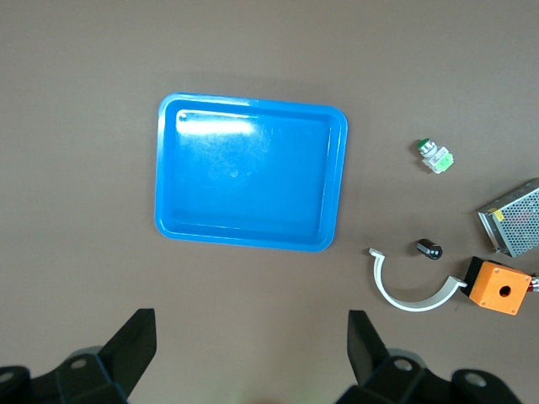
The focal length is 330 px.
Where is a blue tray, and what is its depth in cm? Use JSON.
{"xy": [249, 168], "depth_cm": 61.1}
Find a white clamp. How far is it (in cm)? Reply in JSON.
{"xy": [453, 282], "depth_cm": 62.9}
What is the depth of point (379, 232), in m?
0.630
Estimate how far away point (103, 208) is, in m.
0.626
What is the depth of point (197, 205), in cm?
62.4
